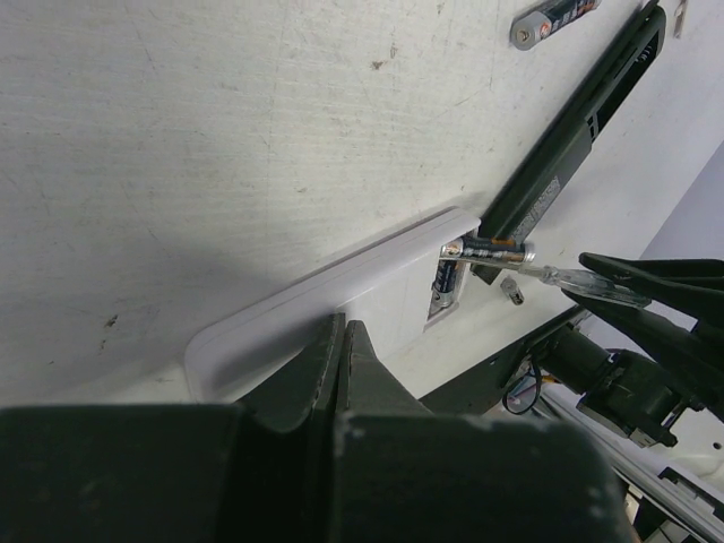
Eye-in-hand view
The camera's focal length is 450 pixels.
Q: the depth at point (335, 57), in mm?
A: Close to 112 mm.
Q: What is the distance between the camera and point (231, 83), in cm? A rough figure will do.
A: That's 10 cm.
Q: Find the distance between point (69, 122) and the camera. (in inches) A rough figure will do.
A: I'd say 3 in.
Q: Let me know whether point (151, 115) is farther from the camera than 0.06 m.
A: Yes
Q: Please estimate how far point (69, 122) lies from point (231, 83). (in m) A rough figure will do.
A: Around 0.03 m.
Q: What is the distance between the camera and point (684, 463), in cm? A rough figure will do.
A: Roughly 43 cm.
